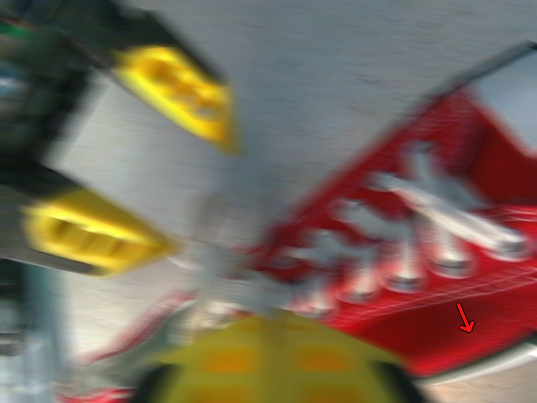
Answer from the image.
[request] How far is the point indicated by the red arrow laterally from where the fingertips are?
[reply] Close to 6.0 centimeters to the right.
